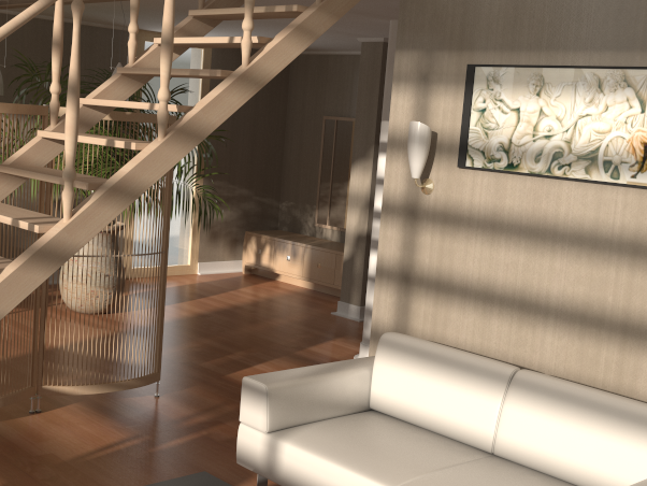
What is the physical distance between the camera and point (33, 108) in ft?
15.7

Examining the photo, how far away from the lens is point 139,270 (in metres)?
9.39

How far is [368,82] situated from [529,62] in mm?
3874

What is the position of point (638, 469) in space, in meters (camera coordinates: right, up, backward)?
(1.12, -0.81, -3.43)

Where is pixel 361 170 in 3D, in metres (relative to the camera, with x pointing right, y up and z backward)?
(0.33, 0.62, -8.16)

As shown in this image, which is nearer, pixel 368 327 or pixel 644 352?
pixel 644 352

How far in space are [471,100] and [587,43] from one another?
63 cm

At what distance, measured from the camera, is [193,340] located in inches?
277

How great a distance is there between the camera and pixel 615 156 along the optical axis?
398cm

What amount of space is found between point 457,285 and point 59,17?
7.57ft

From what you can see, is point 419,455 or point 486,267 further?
point 486,267

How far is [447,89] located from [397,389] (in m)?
1.47

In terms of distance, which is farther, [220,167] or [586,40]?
[220,167]

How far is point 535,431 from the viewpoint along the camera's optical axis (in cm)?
373

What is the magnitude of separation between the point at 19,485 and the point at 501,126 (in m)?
2.68

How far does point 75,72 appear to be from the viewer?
12.0 feet

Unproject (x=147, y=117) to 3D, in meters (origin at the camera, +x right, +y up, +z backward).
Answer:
(-0.96, 0.68, -5.16)

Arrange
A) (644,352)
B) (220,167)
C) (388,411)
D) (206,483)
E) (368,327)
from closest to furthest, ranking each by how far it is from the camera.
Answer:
(206,483) < (644,352) < (388,411) < (368,327) < (220,167)

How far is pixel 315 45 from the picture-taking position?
30.5ft

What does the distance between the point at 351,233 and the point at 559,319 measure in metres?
4.16

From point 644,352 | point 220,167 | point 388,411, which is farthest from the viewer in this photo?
point 220,167

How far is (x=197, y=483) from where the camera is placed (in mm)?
3560

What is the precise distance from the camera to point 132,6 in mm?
4836
